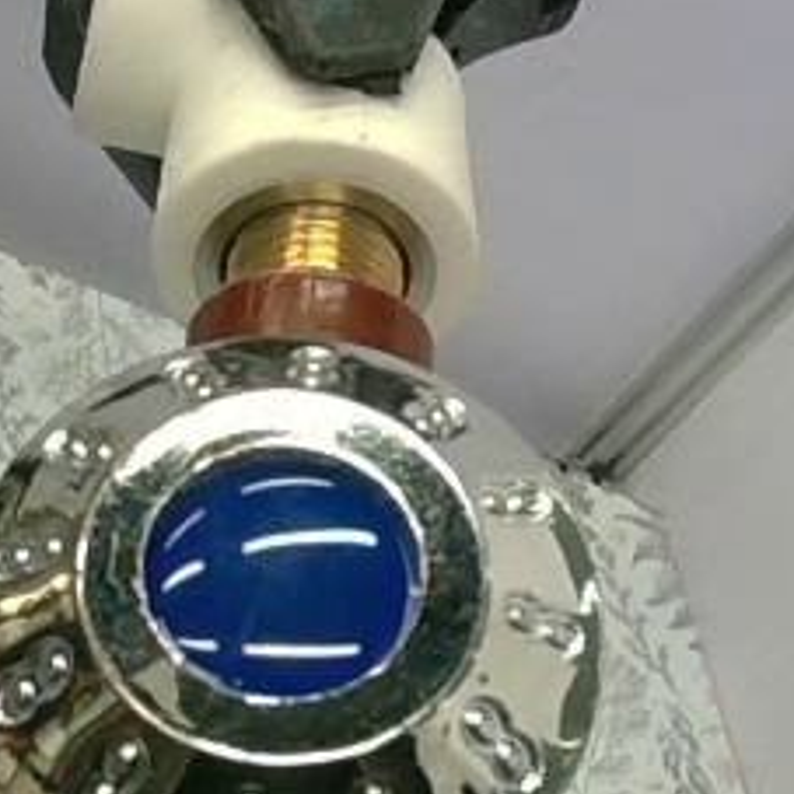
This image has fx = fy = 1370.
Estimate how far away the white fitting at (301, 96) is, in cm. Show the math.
True size: about 4.7 cm
Endpoints: (79, 85), (463, 105)
Size in the image = sqrt((463 - 79)^2 + (105 - 85)^2) = 385 px
Depth = focal length * true size / size in the image = 1370 * 4.7 / 385 = 16.7 cm
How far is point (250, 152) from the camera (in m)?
0.15
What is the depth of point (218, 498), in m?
0.08
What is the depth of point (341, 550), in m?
0.08
